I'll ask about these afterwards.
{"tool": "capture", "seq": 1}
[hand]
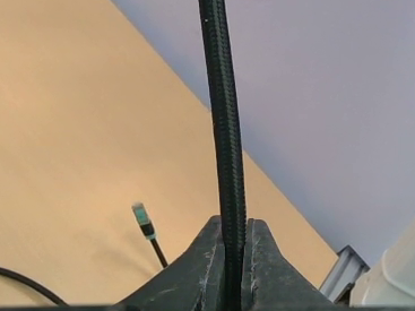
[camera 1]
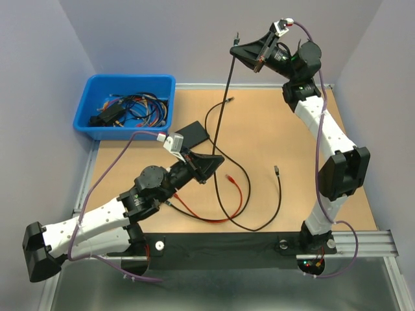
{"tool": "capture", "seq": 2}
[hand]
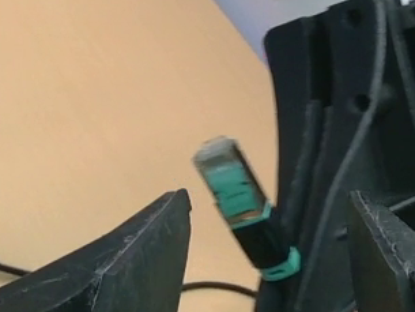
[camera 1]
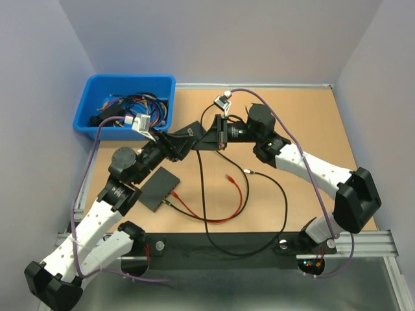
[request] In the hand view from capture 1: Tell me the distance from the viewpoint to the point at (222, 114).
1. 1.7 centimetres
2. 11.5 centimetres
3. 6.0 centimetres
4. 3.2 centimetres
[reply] 2
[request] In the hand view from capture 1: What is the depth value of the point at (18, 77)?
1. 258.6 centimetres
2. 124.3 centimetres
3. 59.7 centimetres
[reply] 3
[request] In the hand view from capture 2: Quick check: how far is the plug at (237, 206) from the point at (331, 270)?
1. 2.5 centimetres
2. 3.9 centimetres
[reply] 2
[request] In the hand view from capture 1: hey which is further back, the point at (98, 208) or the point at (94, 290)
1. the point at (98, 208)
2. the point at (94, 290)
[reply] 1
